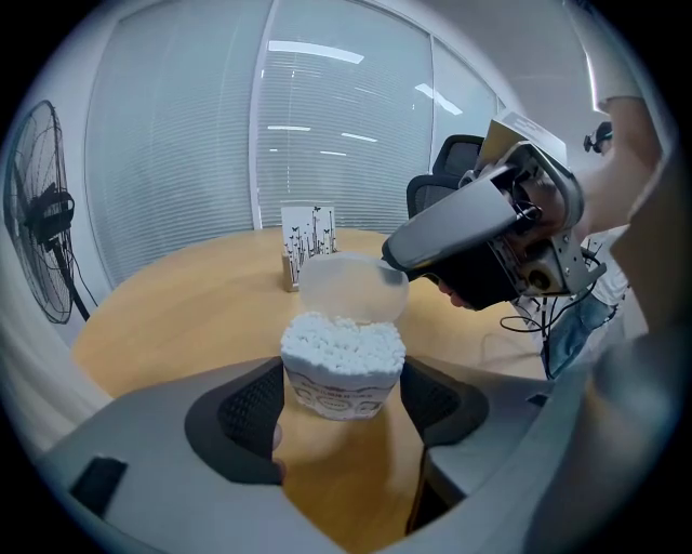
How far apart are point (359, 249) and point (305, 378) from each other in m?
0.44

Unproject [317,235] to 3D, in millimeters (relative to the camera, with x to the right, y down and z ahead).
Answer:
(-47, -70, 265)

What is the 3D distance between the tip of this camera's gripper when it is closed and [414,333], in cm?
11.5

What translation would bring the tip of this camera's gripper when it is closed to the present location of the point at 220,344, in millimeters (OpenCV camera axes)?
(-151, 24, 42)

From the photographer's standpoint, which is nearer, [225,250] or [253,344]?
[253,344]

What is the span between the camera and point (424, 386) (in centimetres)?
6.1

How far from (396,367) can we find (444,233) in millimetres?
68

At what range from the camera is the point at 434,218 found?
74 mm

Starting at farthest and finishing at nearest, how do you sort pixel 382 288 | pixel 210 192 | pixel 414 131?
pixel 414 131 → pixel 210 192 → pixel 382 288

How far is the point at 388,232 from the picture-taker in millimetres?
1046

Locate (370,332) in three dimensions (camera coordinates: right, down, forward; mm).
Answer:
(13, 30, 85)

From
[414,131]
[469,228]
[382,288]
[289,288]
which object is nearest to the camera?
[469,228]

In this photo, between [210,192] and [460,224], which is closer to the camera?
[460,224]

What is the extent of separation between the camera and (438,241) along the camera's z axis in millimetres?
74

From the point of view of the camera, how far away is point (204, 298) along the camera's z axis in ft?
0.73

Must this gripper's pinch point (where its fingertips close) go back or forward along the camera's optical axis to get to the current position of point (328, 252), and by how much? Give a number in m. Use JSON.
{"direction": "forward", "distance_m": 0.169}

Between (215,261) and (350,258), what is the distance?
1.437ft

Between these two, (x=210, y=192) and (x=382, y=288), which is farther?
(x=210, y=192)

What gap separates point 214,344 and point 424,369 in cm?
20.8

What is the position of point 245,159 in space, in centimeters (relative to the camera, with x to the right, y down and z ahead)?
(-45.5, -53.9, 58.3)

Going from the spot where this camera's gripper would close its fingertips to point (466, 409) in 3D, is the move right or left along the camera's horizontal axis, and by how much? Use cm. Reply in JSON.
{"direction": "right", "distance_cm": 3.1}

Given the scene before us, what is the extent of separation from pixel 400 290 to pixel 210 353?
7.91 inches

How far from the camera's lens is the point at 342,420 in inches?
4.00

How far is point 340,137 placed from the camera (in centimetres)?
69.1

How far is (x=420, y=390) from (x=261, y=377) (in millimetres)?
73

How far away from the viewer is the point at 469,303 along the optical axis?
10.7 centimetres

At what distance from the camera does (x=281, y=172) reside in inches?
26.61
